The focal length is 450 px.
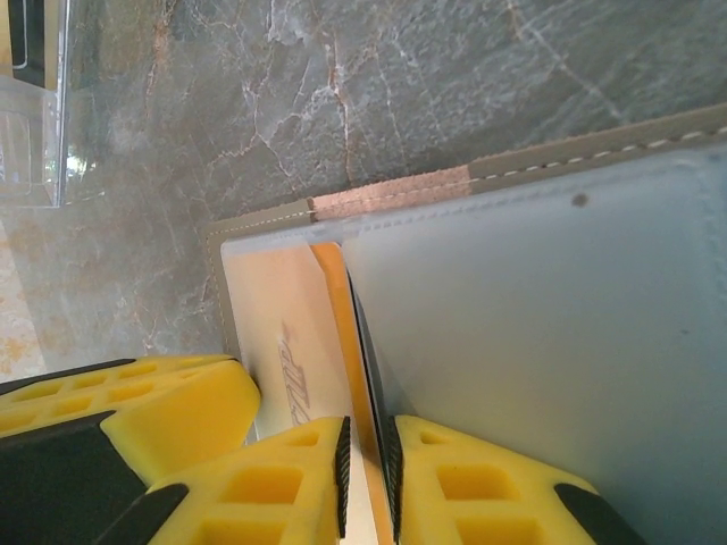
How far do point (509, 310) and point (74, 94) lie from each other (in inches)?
9.42

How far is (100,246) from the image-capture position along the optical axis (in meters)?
0.247

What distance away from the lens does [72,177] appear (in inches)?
10.07

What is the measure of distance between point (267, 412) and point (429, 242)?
0.084 meters

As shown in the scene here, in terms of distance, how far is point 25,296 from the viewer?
1.775ft

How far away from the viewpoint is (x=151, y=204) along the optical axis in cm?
17.8

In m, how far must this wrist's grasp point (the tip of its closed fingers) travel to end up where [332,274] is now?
0.035

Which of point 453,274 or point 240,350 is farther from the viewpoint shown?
point 240,350

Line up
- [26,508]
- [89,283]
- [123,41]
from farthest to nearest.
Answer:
[89,283] → [123,41] → [26,508]

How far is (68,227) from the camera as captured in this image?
290 millimetres

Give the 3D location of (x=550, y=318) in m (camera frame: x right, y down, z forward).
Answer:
(0.027, 0.007, 0.066)

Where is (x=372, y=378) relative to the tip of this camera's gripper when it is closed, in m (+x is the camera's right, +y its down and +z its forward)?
(0.000, -0.011, 0.003)

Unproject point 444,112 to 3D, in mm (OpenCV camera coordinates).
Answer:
(13, -26, 75)

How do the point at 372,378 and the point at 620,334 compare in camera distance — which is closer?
the point at 620,334

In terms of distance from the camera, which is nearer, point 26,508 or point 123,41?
point 26,508

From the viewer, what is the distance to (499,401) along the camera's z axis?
0.246 feet

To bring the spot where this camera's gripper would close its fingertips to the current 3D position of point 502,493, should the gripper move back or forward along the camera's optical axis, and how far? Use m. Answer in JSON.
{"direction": "back", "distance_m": 0.025}

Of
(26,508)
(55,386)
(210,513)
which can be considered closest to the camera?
(210,513)

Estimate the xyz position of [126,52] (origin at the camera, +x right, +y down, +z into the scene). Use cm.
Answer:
(-8.8, -7.9, 16.0)

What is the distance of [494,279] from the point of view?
71mm

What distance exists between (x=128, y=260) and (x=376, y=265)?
0.571ft

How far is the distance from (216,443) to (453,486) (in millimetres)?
66

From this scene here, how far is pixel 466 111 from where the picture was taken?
0.072 meters

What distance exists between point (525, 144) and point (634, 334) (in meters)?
0.031

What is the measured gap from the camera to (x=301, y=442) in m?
0.079

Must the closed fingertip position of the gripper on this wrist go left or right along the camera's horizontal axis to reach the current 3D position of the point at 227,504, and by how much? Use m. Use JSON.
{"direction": "left", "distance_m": 0.019}

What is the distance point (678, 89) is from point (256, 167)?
0.310 feet
